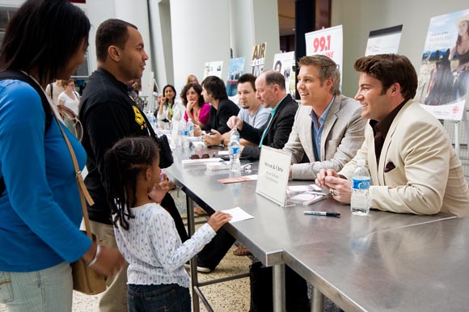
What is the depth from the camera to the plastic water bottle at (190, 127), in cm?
371.9
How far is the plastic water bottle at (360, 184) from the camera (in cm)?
138.0
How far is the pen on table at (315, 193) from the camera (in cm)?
165.7
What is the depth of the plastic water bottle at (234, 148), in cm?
227.7
